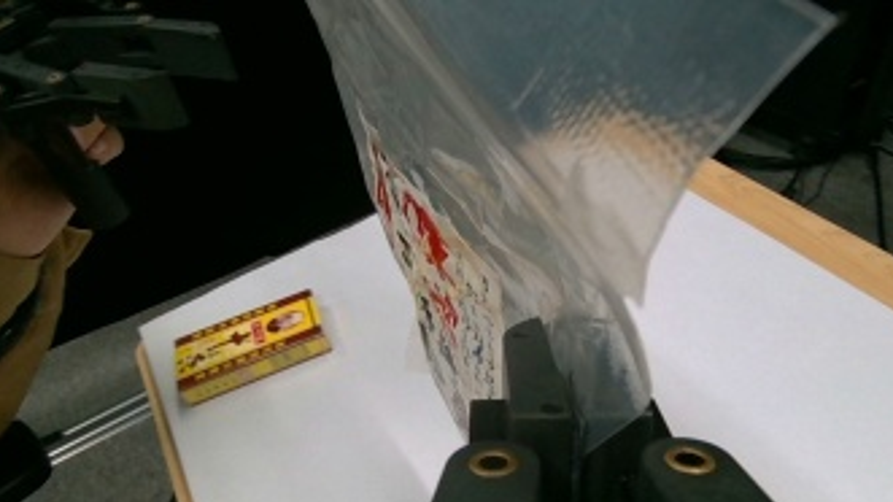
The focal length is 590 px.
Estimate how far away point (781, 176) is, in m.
1.607
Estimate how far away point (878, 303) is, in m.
0.450
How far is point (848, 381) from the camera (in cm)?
41.1
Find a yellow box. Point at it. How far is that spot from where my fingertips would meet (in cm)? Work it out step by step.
Where the fingertips would meet: pixel (550, 358), depth ≈ 11.2 cm
Yellow box: pixel (268, 338), depth ≈ 47.7 cm
Forward = object depth - fingertip depth = 47.7 - 11.2 = 36.5 cm
Right of the fingertips ≈ -20.0 cm
Down from the fingertips ≈ 0.5 cm
Distance = √(forward² + right² + down²) = √(36.5² + (-20.0)² + 0.5²) = 41.6 cm
